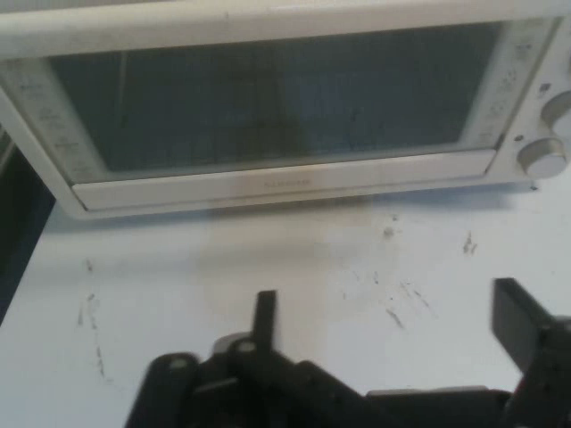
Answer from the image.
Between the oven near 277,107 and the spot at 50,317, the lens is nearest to the oven near 277,107.
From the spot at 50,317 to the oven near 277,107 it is 28.3 cm.
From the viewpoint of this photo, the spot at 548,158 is 46.0 cm away.
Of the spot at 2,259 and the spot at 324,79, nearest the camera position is the spot at 324,79.
